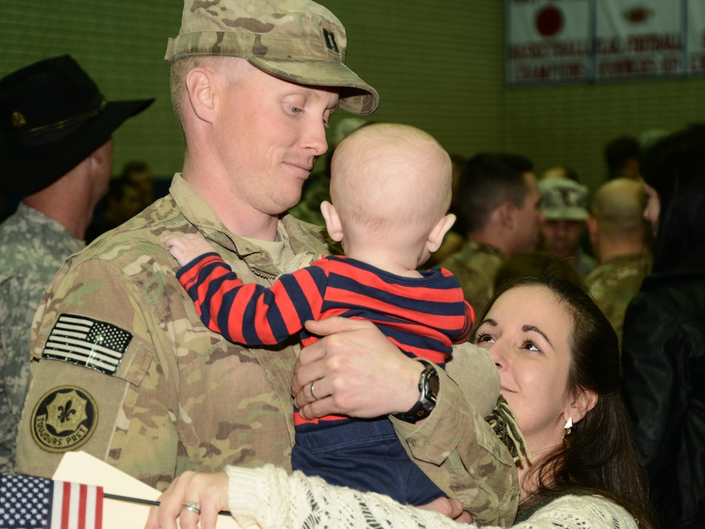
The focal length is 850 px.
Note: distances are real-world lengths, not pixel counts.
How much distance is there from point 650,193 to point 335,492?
7.78 ft

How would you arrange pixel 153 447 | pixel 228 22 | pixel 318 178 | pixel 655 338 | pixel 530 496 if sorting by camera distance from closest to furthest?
pixel 153 447 → pixel 228 22 → pixel 530 496 → pixel 655 338 → pixel 318 178

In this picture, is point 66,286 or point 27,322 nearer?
point 66,286

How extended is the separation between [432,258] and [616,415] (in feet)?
10.2

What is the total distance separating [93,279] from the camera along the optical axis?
151cm

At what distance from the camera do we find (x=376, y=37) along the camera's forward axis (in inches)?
387

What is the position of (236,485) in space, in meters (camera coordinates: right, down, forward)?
(-0.18, 0.35, 1.34)

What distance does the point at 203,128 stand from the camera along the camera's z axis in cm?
180

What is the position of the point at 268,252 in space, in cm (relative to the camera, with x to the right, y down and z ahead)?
(-18, -3, 183)

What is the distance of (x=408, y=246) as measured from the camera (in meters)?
1.62

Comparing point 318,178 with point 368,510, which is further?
point 318,178

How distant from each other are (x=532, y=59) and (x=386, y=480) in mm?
10197

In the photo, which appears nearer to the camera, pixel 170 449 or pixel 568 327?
pixel 170 449

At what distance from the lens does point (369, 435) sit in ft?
5.19

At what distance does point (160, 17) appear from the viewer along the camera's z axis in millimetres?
7866

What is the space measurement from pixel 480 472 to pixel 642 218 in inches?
123

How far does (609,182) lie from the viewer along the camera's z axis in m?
4.71

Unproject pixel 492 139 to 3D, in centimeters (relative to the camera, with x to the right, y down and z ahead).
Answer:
(185, -164, 1121)

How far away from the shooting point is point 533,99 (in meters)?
11.2

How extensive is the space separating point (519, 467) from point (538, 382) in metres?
0.23

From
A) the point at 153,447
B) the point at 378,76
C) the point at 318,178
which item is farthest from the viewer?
the point at 378,76

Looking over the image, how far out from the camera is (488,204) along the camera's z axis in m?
4.77

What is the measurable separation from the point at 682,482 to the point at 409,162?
1.97 metres
